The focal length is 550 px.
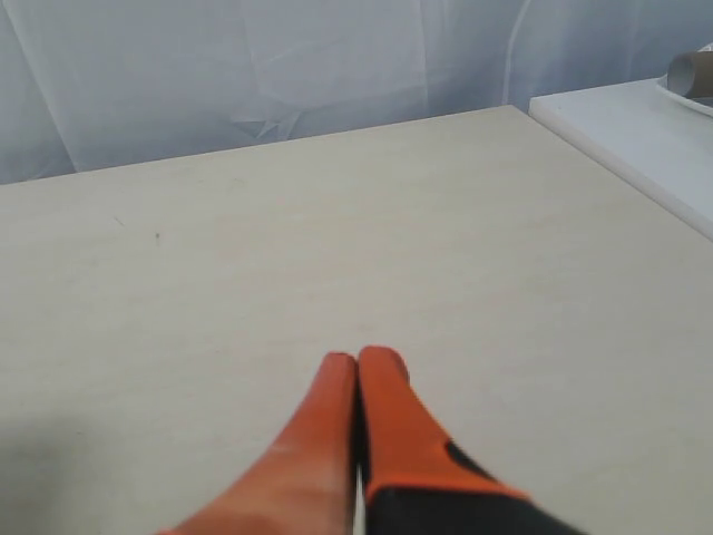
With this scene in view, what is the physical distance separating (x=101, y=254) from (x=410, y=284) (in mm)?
282

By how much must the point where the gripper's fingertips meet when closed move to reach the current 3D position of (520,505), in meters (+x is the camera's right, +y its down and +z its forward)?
(0.018, -0.003, -0.056)

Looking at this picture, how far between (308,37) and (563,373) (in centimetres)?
52.5

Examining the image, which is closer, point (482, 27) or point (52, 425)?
point (52, 425)

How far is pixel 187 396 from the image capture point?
35.5 centimetres

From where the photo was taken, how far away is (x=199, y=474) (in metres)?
0.31

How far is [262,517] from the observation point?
2.46 inches

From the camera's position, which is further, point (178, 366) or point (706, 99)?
point (706, 99)

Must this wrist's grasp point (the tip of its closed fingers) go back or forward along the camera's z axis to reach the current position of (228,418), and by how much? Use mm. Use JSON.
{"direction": "forward", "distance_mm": 217}

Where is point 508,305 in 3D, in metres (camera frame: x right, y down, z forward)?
(0.113, 0.045, 0.407)

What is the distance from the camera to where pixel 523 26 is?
0.74 meters

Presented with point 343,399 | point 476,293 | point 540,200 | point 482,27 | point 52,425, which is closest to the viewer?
point 343,399

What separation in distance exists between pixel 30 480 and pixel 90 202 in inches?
13.64

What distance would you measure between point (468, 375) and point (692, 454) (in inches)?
4.95

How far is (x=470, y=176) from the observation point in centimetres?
58.1

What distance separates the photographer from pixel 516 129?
2.220 ft

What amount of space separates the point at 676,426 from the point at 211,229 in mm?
403

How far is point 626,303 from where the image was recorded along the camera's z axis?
1.317 feet

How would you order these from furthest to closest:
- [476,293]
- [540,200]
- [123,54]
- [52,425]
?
1. [123,54]
2. [540,200]
3. [476,293]
4. [52,425]

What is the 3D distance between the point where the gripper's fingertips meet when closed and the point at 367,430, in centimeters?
2.9

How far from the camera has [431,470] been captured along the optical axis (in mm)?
72

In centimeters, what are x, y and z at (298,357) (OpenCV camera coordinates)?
(-3.9, 7.6, 37.7)

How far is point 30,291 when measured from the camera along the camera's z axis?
462 millimetres

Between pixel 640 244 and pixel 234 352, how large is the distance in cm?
33.8

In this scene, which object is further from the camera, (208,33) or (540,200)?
(208,33)

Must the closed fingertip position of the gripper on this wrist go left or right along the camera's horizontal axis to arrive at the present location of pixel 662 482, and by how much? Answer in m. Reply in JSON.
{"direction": "right", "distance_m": 0.157}

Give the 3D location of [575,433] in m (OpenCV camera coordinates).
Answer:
(0.125, 0.106, 0.315)
